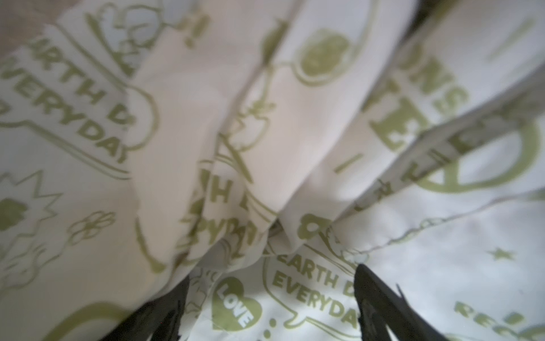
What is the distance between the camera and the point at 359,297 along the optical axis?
3.54 inches

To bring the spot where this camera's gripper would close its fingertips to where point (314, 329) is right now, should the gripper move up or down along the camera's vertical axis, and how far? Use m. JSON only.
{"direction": "down", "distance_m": 0.032}

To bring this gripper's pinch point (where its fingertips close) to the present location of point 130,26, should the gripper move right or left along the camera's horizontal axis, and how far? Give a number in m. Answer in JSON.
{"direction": "left", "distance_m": 0.072}

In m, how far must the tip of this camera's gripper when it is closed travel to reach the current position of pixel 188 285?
0.042

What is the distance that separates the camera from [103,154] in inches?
3.81

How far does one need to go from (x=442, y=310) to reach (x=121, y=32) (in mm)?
212

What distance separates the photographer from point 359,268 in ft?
0.300

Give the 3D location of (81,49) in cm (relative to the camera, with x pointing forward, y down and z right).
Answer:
(9.4, -5.5, -9.4)

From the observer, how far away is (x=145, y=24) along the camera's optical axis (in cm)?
9.8

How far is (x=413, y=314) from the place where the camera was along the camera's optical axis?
64 millimetres

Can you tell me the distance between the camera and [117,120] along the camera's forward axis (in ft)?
0.318

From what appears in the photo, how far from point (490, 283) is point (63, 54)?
0.230m

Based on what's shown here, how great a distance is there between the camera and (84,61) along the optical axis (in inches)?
3.72

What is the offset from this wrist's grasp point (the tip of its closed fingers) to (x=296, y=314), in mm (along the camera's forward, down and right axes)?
(6, 22, 13)

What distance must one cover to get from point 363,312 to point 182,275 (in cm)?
8.0

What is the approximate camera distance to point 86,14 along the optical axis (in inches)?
3.70

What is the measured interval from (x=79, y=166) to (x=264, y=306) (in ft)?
0.380

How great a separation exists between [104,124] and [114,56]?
3.3 centimetres

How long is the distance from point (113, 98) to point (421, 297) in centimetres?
18.6

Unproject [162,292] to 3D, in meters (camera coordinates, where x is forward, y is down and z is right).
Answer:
(0.074, 0.045, -0.042)

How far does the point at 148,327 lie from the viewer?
0.064 metres

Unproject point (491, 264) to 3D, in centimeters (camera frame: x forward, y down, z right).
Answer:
(8.8, 4.2, 10.2)
